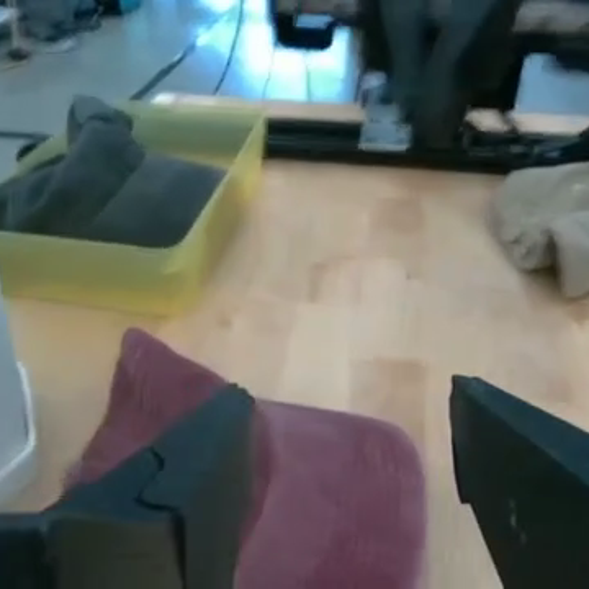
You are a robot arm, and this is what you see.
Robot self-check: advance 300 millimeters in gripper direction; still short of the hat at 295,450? No.
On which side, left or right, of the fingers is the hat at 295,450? Left.
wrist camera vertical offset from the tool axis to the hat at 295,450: 106 millimeters down.
